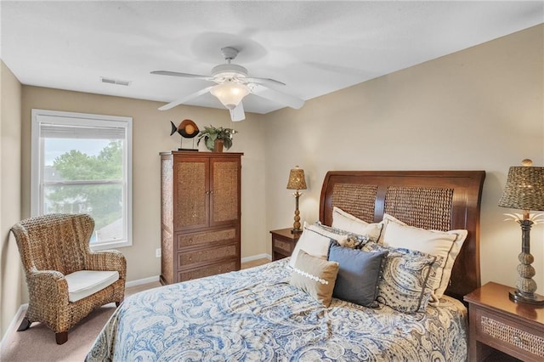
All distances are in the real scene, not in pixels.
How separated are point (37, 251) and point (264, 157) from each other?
3165mm

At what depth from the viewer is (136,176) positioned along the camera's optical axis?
3.77 metres

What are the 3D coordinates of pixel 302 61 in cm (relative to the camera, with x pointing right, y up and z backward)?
(27, 106, -254)

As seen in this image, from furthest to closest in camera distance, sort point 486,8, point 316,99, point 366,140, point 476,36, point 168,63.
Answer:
point 316,99, point 366,140, point 168,63, point 476,36, point 486,8

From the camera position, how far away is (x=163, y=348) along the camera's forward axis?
1426 millimetres

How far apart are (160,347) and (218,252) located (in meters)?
2.42

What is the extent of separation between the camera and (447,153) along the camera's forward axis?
244 centimetres

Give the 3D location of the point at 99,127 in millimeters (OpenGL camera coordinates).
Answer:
(-2124, 656, -3527)

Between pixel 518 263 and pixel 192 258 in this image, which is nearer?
pixel 518 263

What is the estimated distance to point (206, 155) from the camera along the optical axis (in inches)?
147

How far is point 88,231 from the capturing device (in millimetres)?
3170

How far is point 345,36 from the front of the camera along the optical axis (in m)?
2.07

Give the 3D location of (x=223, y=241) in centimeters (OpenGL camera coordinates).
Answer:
(-67, -83, -390)

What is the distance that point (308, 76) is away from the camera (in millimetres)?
2930

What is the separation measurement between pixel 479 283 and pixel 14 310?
4148 mm

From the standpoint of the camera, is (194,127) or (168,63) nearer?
(168,63)

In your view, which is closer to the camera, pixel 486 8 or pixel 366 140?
pixel 486 8

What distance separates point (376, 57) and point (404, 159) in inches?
38.7

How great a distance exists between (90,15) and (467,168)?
291 cm

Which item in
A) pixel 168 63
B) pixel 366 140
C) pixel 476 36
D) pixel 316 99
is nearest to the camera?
pixel 476 36

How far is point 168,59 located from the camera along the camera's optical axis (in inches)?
96.7

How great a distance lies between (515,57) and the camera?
80.9 inches

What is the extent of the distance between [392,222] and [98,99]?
360 cm
